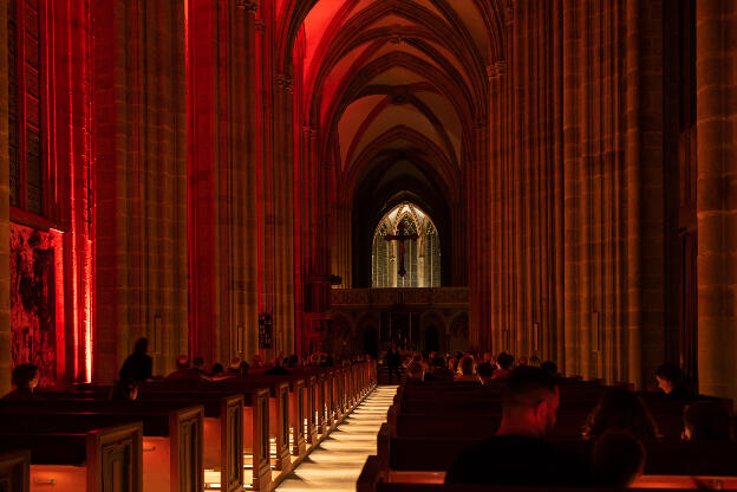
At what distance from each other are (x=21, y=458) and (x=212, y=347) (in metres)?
14.6

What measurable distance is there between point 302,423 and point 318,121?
2690cm

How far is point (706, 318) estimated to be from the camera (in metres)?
7.88

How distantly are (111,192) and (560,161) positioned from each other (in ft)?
31.5

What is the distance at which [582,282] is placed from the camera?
44.7ft

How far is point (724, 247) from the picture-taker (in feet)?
25.6

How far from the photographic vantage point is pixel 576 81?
1486 cm

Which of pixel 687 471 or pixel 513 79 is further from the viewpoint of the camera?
pixel 513 79

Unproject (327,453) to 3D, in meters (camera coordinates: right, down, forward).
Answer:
(-0.51, 2.57, 10.73)

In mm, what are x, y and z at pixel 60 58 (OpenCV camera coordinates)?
(-4708, -2864, 13250)

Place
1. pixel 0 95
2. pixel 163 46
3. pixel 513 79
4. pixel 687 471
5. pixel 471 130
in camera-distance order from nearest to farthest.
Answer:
pixel 687 471 → pixel 0 95 → pixel 163 46 → pixel 513 79 → pixel 471 130

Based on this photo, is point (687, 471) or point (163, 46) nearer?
point (687, 471)

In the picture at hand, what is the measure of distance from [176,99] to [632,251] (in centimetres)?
792

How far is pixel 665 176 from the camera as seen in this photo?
475 inches

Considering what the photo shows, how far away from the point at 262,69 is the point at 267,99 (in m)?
0.89

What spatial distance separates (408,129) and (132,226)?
123 ft

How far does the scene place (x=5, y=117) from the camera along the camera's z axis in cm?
846

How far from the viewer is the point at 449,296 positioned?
43.7 meters

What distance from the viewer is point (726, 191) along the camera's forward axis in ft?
25.4

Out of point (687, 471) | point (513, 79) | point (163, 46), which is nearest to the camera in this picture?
point (687, 471)

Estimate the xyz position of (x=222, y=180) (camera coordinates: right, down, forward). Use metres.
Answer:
(-3.25, -1.46, 19.27)

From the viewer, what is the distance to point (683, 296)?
48.4 ft
